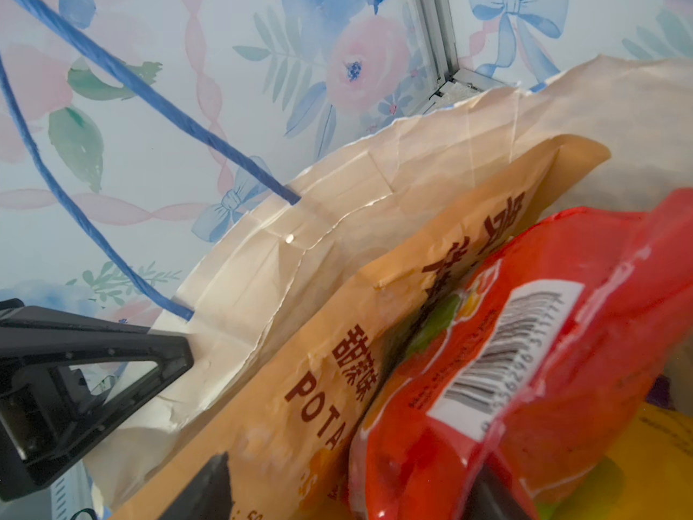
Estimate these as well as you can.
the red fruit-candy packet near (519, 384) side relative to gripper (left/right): right
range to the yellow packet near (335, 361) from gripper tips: 2 inches
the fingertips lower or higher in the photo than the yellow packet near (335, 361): lower
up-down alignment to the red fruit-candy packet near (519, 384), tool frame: up by 1 inch
